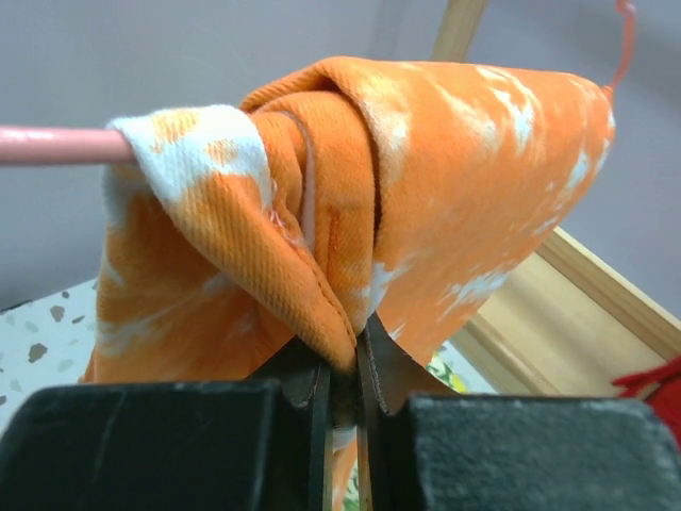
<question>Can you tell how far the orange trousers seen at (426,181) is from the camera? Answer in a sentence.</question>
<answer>The orange trousers seen at (426,181) sits 10.6 cm from the camera.</answer>
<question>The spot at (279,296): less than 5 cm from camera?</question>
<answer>No</answer>
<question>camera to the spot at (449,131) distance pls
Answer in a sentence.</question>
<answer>From where the picture was taken, the spot at (449,131) is about 10.8 cm away.</answer>
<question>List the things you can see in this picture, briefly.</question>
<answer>orange and white cloth, pink rod, black gripper fingers, pale wooden frame, red item, speckled surface, grey wall</answer>
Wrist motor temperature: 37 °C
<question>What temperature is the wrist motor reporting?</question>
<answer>37 °C</answer>
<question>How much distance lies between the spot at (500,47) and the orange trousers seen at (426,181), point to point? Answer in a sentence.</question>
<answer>The segment joining the spot at (500,47) and the orange trousers seen at (426,181) has a length of 62.1 cm.</answer>
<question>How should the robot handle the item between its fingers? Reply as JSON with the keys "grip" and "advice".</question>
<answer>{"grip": "firm pinch on the folds", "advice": "Move slowly and avoid tugging, so the fabric doesn't stretch or slip."}</answer>
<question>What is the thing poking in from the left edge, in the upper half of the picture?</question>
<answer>a pink rod, like part of a hanger</answer>
